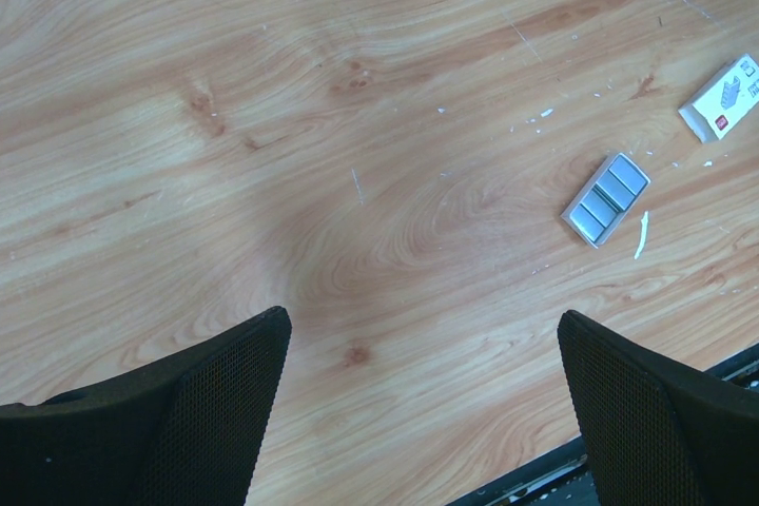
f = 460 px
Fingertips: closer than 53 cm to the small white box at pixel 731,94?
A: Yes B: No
A

